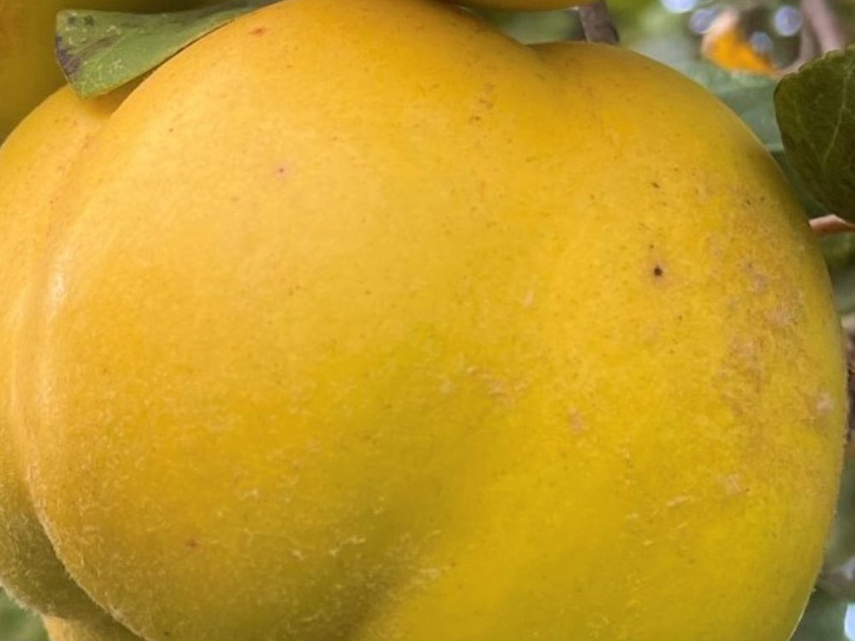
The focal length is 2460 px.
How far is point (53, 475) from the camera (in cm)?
23.9
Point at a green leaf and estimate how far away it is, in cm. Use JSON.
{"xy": [127, 43], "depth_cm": 26.1}
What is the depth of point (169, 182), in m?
0.236
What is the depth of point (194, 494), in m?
0.230
